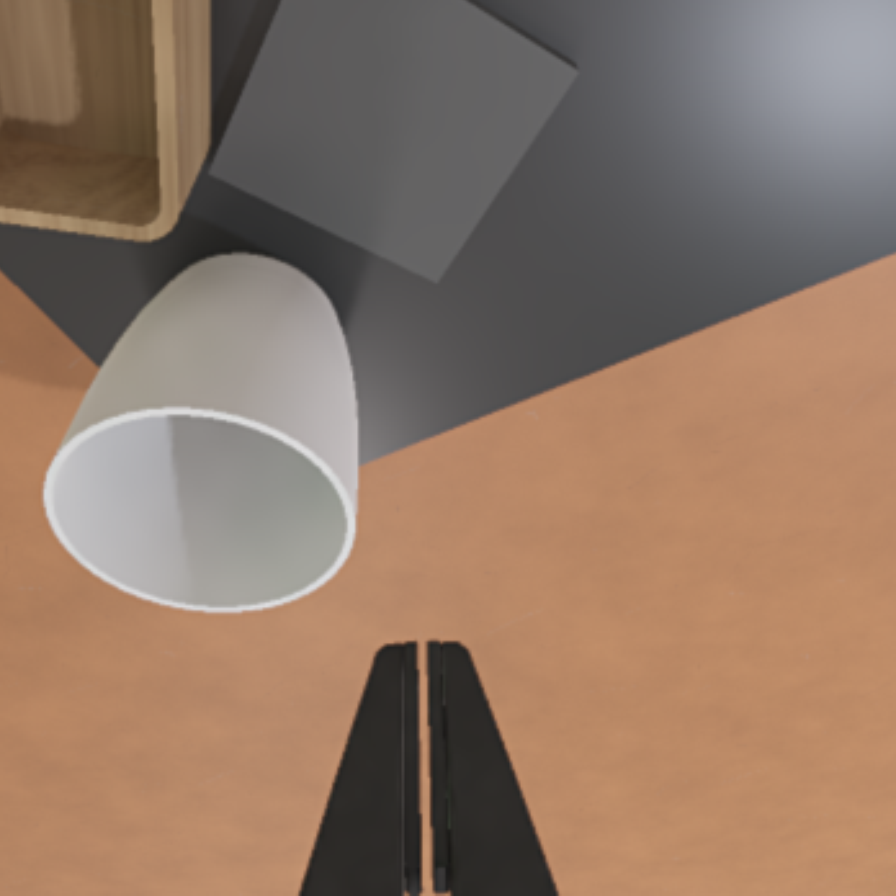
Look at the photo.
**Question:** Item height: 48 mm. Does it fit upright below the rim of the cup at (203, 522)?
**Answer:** Yes

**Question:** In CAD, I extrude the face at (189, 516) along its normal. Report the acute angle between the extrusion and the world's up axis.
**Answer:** 87 deg

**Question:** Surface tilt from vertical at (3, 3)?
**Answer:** 90 deg

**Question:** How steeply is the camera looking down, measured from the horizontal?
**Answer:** 46 deg

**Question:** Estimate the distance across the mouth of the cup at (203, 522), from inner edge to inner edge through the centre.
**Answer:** 81 mm

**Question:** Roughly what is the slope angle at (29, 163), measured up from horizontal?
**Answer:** 90 deg

